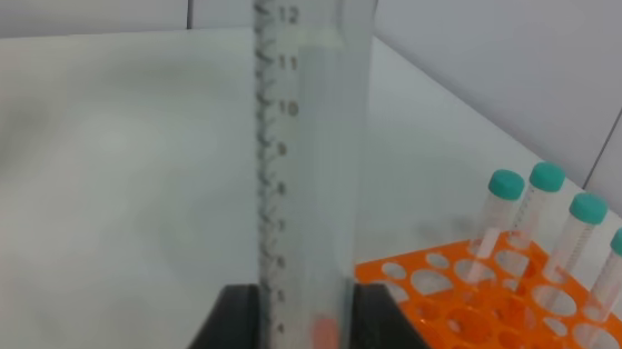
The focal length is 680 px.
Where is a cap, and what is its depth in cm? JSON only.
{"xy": [506, 183], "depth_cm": 44.2}
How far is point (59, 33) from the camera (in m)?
0.81
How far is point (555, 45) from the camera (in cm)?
72.9
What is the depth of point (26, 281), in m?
0.46
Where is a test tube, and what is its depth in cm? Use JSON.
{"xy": [588, 209], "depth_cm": 43.6}
